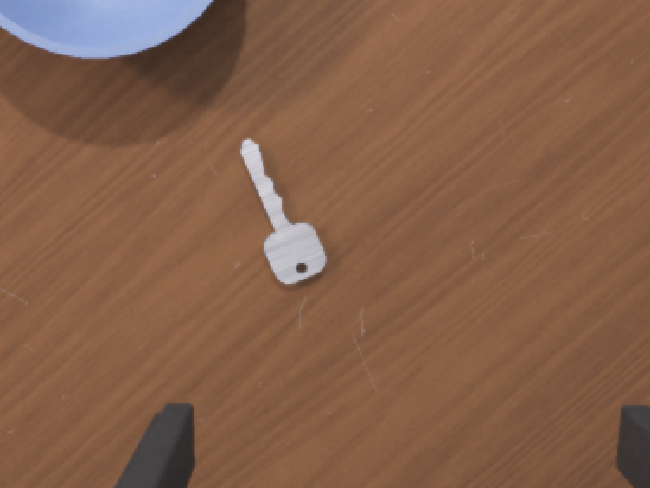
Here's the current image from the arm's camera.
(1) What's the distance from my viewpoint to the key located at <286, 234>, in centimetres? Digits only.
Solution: 19.4
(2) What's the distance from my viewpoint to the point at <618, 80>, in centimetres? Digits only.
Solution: 19.1
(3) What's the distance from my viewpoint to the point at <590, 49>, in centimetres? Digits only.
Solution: 18.8
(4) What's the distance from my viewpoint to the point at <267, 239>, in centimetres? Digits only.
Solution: 19.4
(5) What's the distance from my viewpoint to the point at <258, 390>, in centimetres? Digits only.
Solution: 20.8
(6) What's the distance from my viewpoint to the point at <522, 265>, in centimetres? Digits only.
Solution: 20.2
